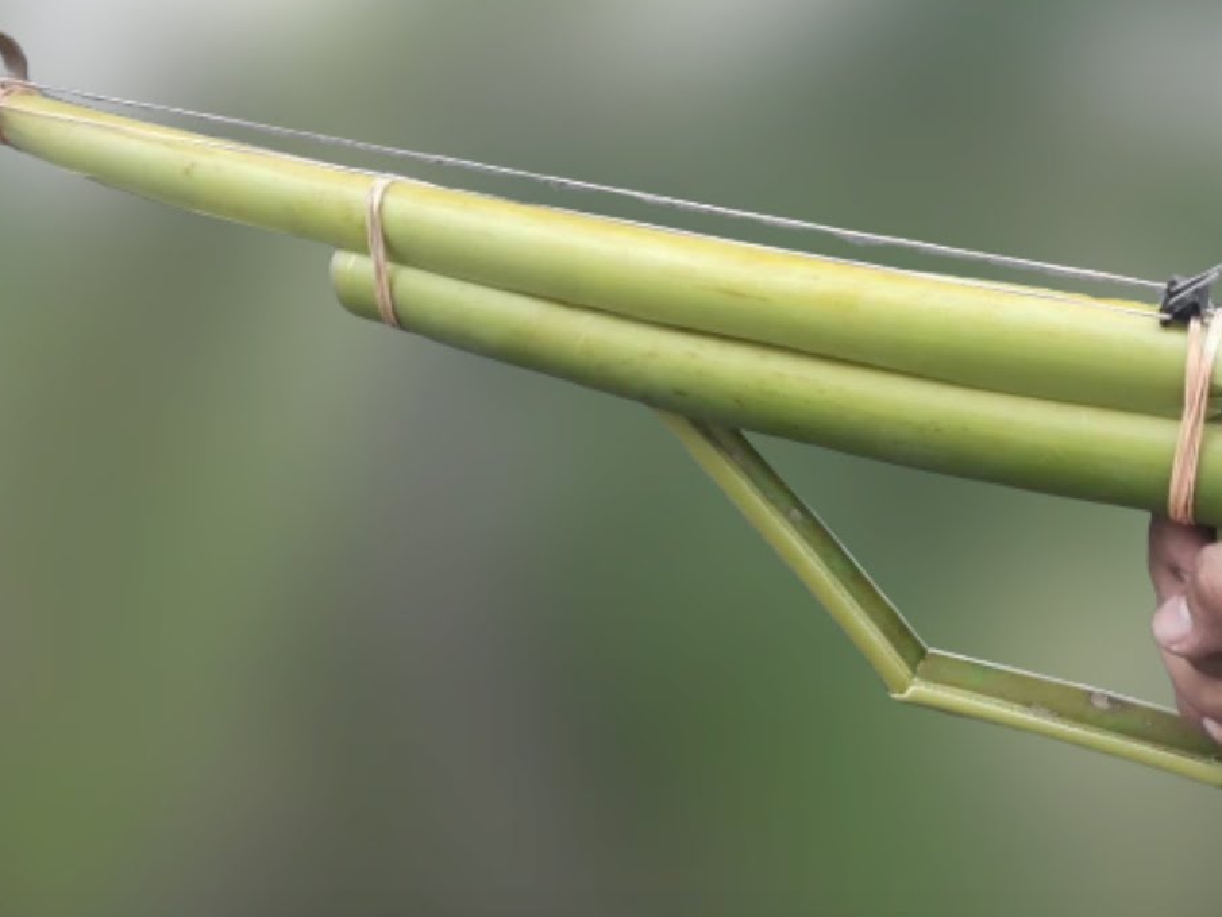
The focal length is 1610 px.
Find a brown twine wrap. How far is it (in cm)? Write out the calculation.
Pixel: (1194, 412)
Opposite edges: (1178, 521), (1211, 309)
Span in pixels = √((1211 - 1178)² + (521 - 309)²) = 215 px
Actual span ≈ 7.2 cm
Depth = focal length × actual span / span in pixels = 1610 × 7.2 / 215 = 53.9 cm
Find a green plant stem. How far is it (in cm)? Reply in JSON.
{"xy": [669, 269], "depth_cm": 62.1}
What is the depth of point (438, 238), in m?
0.687
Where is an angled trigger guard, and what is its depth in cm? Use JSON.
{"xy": [937, 665], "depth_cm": 69.0}
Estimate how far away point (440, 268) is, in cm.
70.2
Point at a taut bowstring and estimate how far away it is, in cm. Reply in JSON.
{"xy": [1174, 293], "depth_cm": 53.8}
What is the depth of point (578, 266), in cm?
64.7
